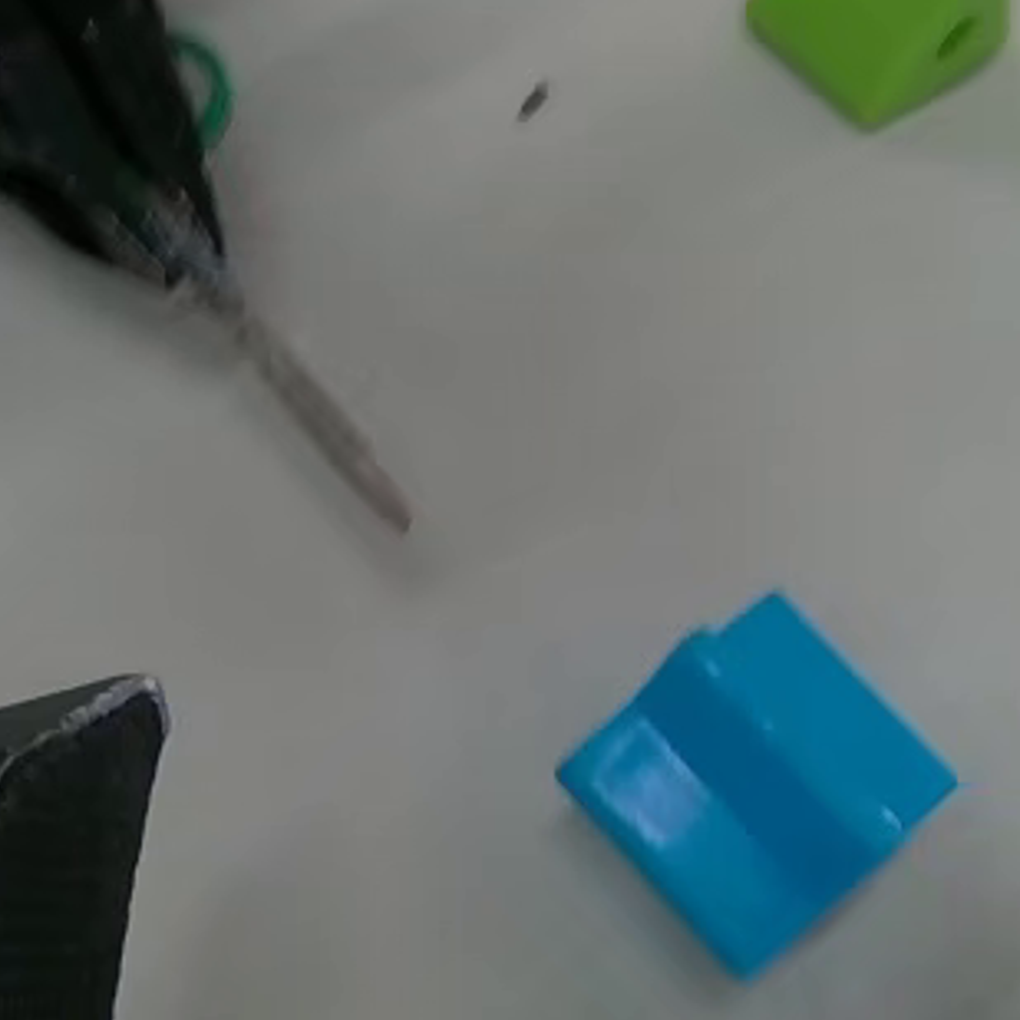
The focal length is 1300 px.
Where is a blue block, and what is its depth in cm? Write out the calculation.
Position in the image: (757, 780)
Edges: (647, 876), (862, 680)
Apparent span = √((862 − 647)² + (876 − 680)²) = 291 px
Actual span ≈ 3.0 cm
Distance = focal length × actual span ÷ apparent span = 1300 × 3.0 ÷ 291 = 13.4 cm
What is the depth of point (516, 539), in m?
0.161
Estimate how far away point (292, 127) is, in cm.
19.0
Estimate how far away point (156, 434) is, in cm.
16.8
